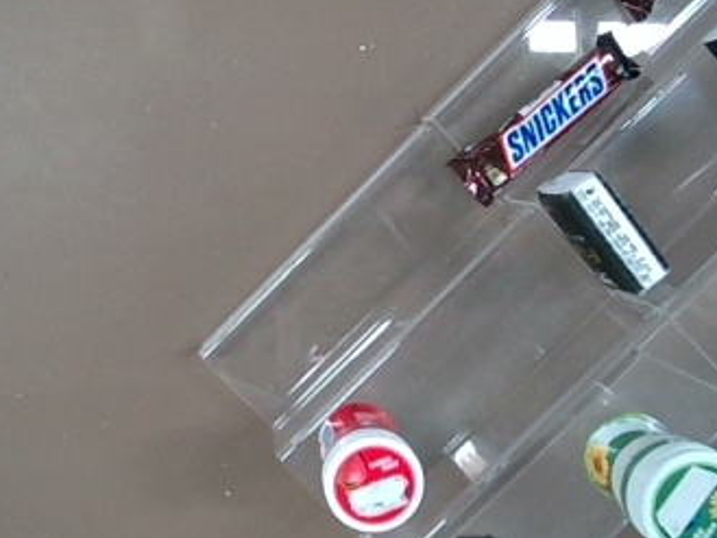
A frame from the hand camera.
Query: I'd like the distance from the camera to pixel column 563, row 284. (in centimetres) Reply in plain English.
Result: Looking through the camera, pixel column 563, row 284 is about 62.9 centimetres away.
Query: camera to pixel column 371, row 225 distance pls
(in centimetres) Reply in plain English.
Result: The distance from the camera to pixel column 371, row 225 is 61.2 centimetres.
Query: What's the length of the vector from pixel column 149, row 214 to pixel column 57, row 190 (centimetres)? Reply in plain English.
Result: The segment joining pixel column 149, row 214 and pixel column 57, row 190 has a length of 6.6 centimetres.
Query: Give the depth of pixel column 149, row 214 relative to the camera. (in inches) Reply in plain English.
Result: In this image, the depth of pixel column 149, row 214 is roughly 23.4 inches.
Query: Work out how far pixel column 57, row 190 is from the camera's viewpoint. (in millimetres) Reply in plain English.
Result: The estimated depth of pixel column 57, row 190 from the camera is 583 millimetres.
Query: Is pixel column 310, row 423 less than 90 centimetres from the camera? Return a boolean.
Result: true
